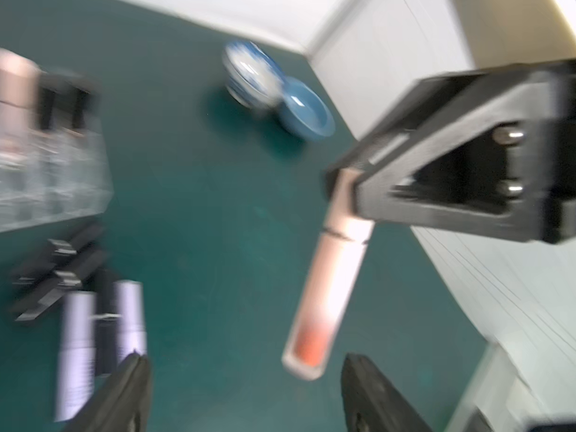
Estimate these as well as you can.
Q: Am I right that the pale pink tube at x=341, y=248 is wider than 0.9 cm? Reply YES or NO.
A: YES
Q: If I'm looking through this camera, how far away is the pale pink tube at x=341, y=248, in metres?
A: In this image, the depth of the pale pink tube at x=341, y=248 is roughly 0.134 m.
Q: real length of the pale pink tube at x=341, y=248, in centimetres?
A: The object referred to as the pale pink tube at x=341, y=248 is roughly 7.8 cm long.
